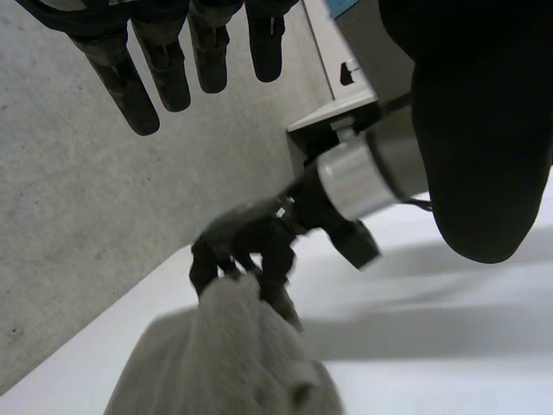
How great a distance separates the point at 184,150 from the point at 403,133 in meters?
0.902

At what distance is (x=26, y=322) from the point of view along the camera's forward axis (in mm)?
600

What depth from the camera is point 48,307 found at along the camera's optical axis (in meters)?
0.635

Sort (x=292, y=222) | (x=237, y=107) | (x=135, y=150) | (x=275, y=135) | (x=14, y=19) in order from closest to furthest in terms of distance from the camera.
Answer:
1. (x=292, y=222)
2. (x=14, y=19)
3. (x=135, y=150)
4. (x=237, y=107)
5. (x=275, y=135)

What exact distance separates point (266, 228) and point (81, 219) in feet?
1.935

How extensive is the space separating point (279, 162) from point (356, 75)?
744 millimetres

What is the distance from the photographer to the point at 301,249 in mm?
627

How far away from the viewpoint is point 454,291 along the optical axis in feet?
1.213

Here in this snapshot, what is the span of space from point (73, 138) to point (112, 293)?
1.164 feet

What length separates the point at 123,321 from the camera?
63.9 centimetres

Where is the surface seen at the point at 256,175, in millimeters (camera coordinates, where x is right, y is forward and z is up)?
(-88, 1410, 147)

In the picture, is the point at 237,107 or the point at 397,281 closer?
the point at 397,281

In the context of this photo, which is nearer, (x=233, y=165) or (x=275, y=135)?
(x=233, y=165)

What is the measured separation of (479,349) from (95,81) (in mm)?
927

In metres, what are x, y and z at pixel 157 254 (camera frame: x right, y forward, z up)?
(-0.313, 0.885, -0.115)

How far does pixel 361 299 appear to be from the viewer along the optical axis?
0.421 meters

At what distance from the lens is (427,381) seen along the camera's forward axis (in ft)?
0.928

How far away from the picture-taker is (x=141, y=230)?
856mm

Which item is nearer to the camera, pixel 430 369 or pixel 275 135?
pixel 430 369

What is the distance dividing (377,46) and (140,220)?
2.514 feet

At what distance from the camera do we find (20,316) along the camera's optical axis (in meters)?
0.594

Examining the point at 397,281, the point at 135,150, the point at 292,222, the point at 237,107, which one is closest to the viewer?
the point at 292,222

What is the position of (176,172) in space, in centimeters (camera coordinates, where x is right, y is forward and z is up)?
(-30.0, 100.9, 11.3)
